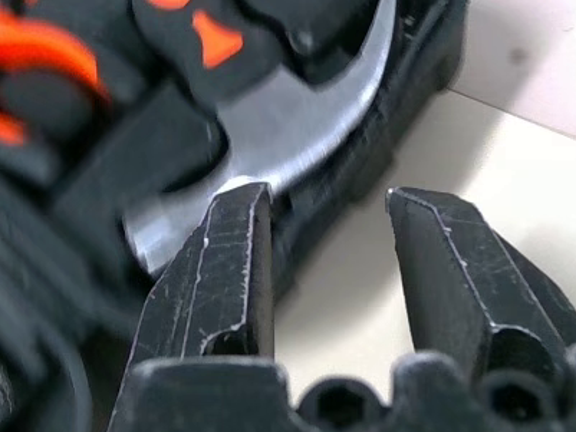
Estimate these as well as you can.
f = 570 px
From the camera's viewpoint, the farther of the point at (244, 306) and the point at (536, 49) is the point at (536, 49).
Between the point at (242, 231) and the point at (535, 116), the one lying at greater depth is the point at (535, 116).
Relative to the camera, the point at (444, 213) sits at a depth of 8.5 centimetres.
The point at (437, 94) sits 16.0 centimetres from the camera.
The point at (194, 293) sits 6.8 centimetres from the camera.
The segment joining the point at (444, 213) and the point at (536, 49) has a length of 10.8 centimetres.
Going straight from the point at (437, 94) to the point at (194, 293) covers 11.5 centimetres.
